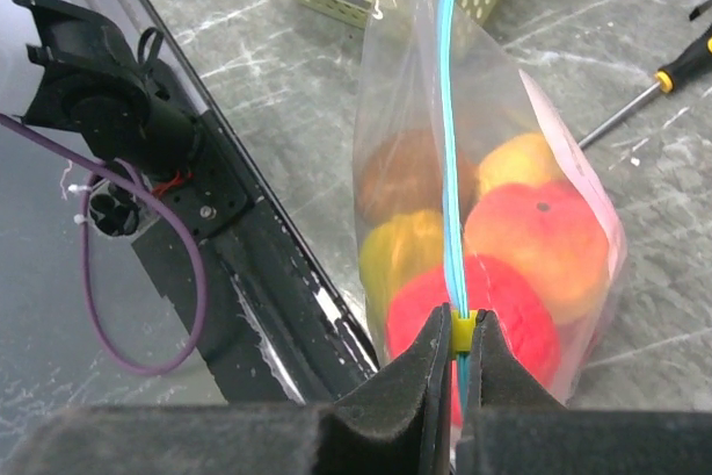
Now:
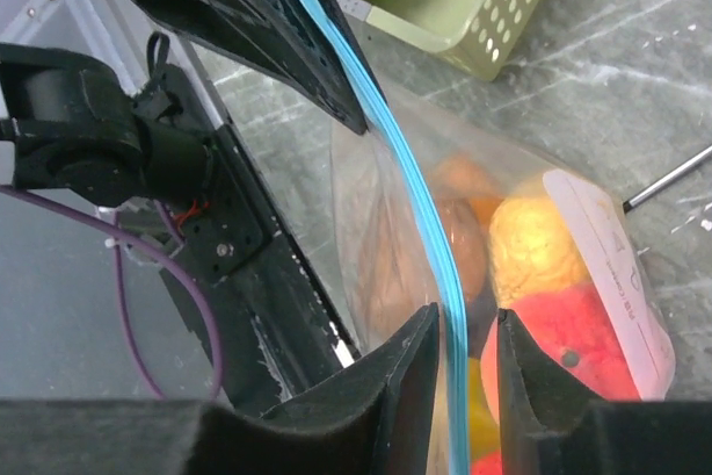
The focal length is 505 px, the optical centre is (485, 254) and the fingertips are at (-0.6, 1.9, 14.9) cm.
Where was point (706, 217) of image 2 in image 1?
[634, 156]
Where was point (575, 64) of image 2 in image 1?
[524, 51]
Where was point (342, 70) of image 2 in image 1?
out of view
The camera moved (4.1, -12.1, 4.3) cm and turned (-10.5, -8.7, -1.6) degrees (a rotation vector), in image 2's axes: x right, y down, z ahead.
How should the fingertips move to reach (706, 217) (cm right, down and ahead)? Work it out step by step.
Match in image 1: (634, 156)
Lens distortion: small
Without the rotation = (634, 156) rotated by (10.5, 8.7, 1.6) degrees = (738, 52)
Parallax in y = 52 - 217 = -165 px
Pixels from centre = 52 - 254 = -202 px
Depth = (focal length · move down - pixels from centre · move ahead) / parallax = (505 · (-12.1) - (-202) · 4.3) / (-165) = (-6110.5 - (-868.6)) / (-165) = -5241.9 / (-165) = 31.8 cm
Right of the camera = (x - centre x) · depth / focal length = (706 - 485) · 31.8 / 505 = 13.9 cm
Down from the camera = (y - centre y) · depth / focal length = (217 - 254) · 31.8 / 505 = -2.3 cm
From the fingertips = (right, down, depth) - fingertips = (13.9, -2.3, 31.8) - (-0.6, 1.9, 14.9) = (14.5, -4.2, 16.9) cm
Between the fingers? no
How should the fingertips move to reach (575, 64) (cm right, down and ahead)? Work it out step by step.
Match in image 1: (524, 51)
Lens distortion: small
Without the rotation = (524, 51) rotated by (10.5, 8.7, 1.6) degrees = (619, -71)
Parallax in y = -71 - 64 = -135 px
Pixels from centre = -71 - 254 = -325 px
Depth = (focal length · move down - pixels from centre · move ahead) / parallax = (505 · (-12.1) - (-325) · 4.3) / (-135) = (-6110.5 - (-1397.5)) / (-135) = -4713 / (-135) = 34.9 cm
Right of the camera = (x - centre x) · depth / focal length = (575 - 485) · 34.9 / 505 = 6.2 cm
Down from the camera = (y - centre y) · depth / focal length = (64 - 254) · 34.9 / 505 = -13.1 cm
From the fingertips = (right, down, depth) - fingertips = (6.2, -13.1, 34.9) - (-0.6, 1.9, 14.9) = (6.8, -15.0, 20.0) cm
Between the fingers? no
